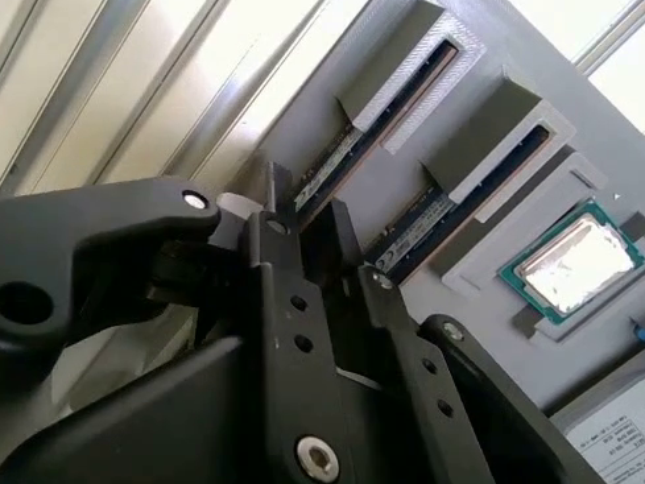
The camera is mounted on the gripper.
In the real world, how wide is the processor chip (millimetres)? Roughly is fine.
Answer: 36 mm
